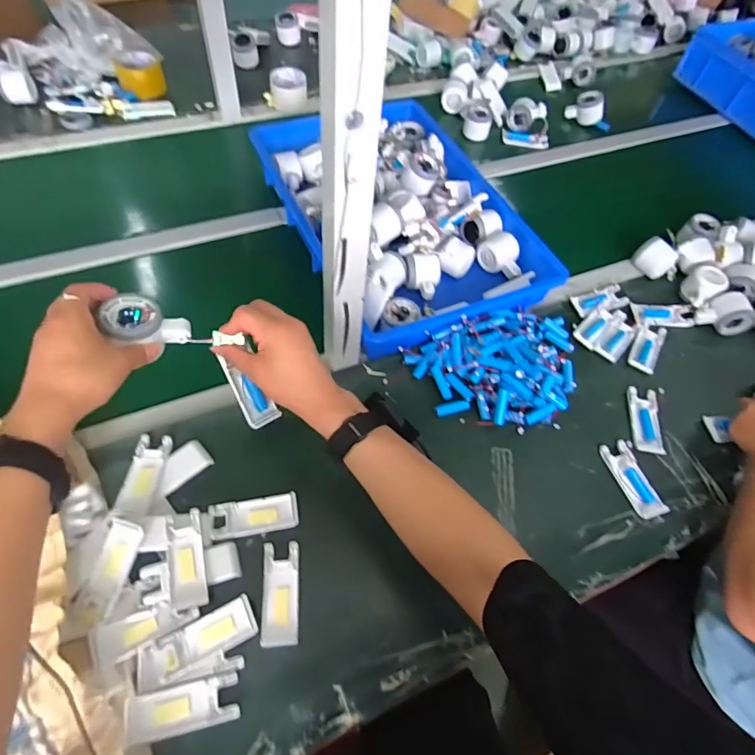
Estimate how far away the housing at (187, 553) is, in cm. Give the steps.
Edge pixels: (191, 511), (201, 606)
Physical size ~ 10.7 cm
Apparent size = sqrt((201 - 191)**2 + (606 - 511)**2) = 96 px
Focal length ~ 470 px
Depth = focal length * physical size / apparent size = 470 * 10.7 / 96 = 52.4 cm
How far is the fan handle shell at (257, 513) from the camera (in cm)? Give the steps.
Edge pixels: (208, 525), (298, 510)
Physical size ~ 11.1 cm
Apparent size = sqrt((298 - 208)**2 + (525 - 510)**2) = 91 px
Depth = focal length * physical size / apparent size = 470 * 11.1 / 91 = 57.3 cm
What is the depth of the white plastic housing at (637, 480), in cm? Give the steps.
Edge pixels: (606, 445), (652, 519)
Physical size ~ 12.0 cm
Apparent size = sqrt((652 - 606)**2 + (519 - 445)**2) = 87 px
Depth = focal length * physical size / apparent size = 470 * 12.0 / 87 = 64.8 cm
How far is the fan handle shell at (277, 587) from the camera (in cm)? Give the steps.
Edge pixels: (272, 543), (270, 648)
Physical size ~ 11.9 cm
Apparent size = sqrt((272 - 270)**2 + (648 - 543)**2) = 105 px
Depth = focal length * physical size / apparent size = 470 * 11.9 / 105 = 53.3 cm
